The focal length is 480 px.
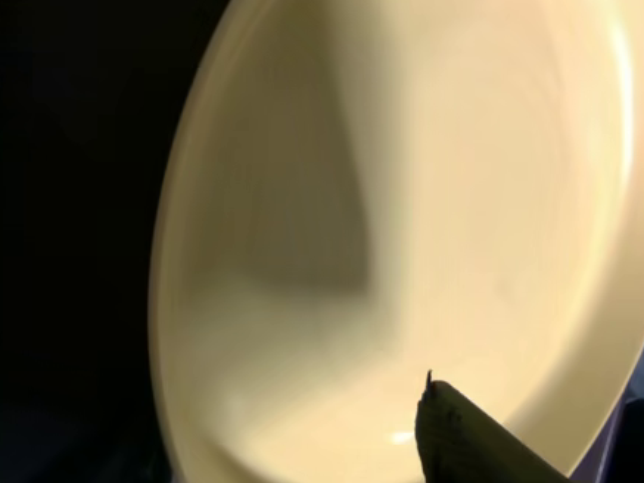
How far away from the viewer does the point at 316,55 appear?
0.325 feet

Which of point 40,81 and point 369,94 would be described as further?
point 369,94

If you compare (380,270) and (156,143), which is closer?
(156,143)

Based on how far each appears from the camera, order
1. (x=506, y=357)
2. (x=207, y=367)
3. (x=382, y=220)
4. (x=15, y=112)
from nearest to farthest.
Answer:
(x=15, y=112) → (x=207, y=367) → (x=382, y=220) → (x=506, y=357)

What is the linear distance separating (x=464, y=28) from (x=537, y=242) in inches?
2.85

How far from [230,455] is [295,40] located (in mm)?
89

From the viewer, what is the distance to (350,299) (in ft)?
0.39

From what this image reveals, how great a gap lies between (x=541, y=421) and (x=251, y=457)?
0.352 feet

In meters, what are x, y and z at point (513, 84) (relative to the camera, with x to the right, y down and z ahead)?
(0.052, -0.043, 0.135)

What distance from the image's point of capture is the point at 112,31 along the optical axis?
0.07m

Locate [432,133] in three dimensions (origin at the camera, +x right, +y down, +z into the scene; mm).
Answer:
(28, -27, 122)

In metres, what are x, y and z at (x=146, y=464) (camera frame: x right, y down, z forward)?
(-0.029, 0.038, 0.078)

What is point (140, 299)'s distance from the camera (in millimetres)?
87

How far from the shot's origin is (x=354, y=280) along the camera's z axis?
0.388 feet

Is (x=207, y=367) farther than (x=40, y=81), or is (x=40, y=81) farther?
(x=207, y=367)

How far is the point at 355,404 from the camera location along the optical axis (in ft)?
0.41

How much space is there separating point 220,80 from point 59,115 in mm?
29

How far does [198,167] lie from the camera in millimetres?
89

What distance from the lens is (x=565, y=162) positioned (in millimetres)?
155

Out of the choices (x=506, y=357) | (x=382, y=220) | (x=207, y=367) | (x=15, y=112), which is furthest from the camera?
(x=506, y=357)

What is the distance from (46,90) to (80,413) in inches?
2.24

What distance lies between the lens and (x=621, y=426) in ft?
0.69

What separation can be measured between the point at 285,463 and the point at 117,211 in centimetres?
7.2
